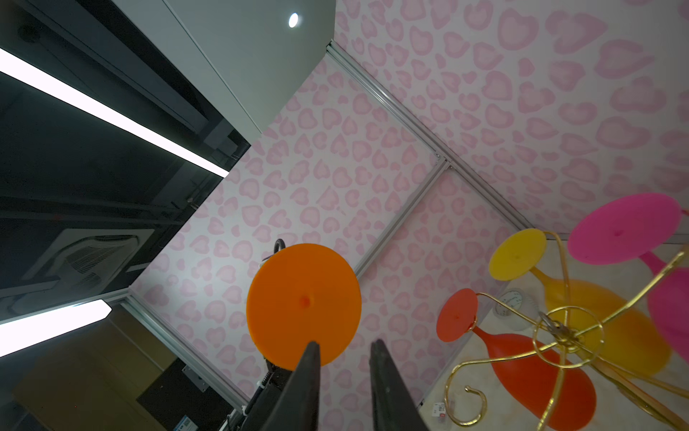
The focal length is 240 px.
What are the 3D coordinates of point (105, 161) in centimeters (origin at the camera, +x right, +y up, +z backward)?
(-241.2, 53.3, -244.9)

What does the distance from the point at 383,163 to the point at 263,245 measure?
0.497 m

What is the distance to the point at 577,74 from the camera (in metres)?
0.427

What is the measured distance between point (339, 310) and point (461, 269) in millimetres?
825

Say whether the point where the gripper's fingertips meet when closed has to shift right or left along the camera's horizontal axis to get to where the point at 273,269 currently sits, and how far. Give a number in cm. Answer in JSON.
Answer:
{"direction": "left", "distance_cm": 4.4}

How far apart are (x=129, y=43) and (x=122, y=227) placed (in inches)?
59.12

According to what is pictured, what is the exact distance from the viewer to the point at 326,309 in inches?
6.14

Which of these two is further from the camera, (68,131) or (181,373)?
(68,131)

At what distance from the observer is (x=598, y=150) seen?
49.5 cm

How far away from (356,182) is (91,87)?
2429mm

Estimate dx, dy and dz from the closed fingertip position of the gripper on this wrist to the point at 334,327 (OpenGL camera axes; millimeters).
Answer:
(-4, -16, -60)

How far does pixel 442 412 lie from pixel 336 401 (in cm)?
35.1

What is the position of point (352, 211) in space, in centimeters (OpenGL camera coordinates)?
(3.5, 1.7, -85.0)

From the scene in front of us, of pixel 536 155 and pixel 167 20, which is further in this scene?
pixel 167 20

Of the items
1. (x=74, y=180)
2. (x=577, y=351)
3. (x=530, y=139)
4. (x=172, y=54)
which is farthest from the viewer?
(x=74, y=180)

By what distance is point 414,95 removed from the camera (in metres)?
0.764

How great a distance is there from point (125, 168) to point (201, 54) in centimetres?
179.8

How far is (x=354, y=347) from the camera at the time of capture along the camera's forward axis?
0.827 m

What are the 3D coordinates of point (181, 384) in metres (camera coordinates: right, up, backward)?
(-0.563, -0.547, -0.840)

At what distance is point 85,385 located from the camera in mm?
2409

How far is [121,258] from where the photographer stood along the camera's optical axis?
2549 millimetres

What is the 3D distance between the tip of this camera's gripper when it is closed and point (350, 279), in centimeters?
6.9

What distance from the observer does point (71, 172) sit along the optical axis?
89.04 inches

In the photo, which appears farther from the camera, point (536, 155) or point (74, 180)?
point (74, 180)

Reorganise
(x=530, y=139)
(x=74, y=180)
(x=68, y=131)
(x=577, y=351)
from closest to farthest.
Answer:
(x=577, y=351)
(x=530, y=139)
(x=68, y=131)
(x=74, y=180)

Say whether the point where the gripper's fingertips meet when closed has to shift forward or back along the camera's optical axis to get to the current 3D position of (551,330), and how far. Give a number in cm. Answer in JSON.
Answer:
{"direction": "forward", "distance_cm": 11.8}

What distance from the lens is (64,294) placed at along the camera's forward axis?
2166 mm
